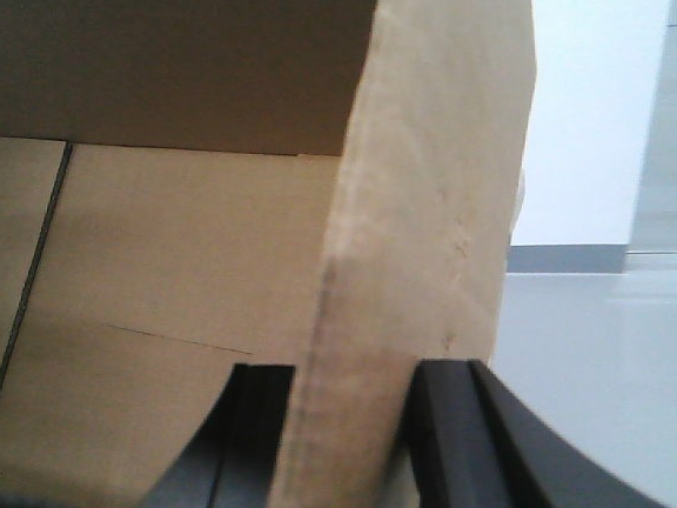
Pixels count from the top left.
The camera sees the box at (x=433, y=191) at a depth of 11.5 centimetres.
With the point at (x=349, y=480) set to zero depth, the point at (x=242, y=182) sits at 29.8 centimetres.
The point at (x=273, y=108) lies at roughly 31.7 centimetres from the camera.
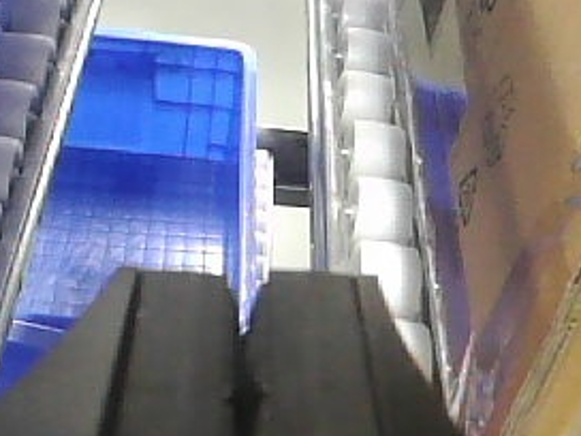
The camera sees the point at (x=458, y=80) at a depth of 37.5 centimetres.
With the point at (x=330, y=323) set to zero depth, the roller tracks at (x=353, y=58) sits at 39.3 centimetres.
The point at (x=524, y=244) lies at roughly 27.4 centimetres from the camera.
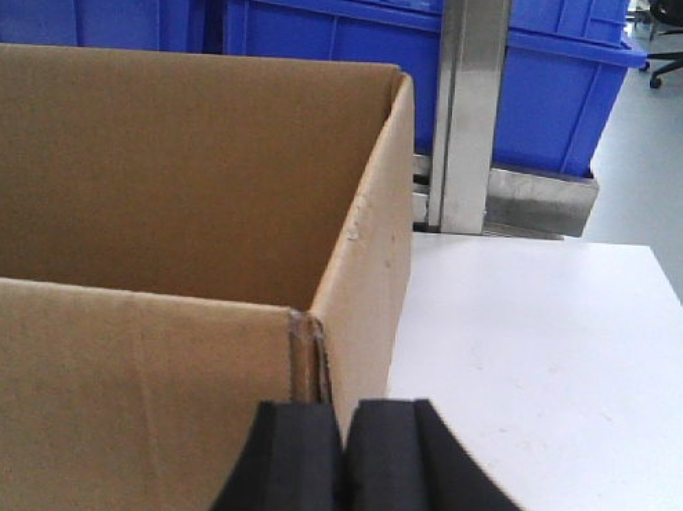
The camera sees the point at (x=7, y=210) at a depth of 49.3 centimetres.
With the point at (x=306, y=148) set to zero depth, the point at (x=588, y=285) sits at 22.4 centimetres.
The blue bins at (x=307, y=21) lies at roughly 73.8 centimetres from the camera.
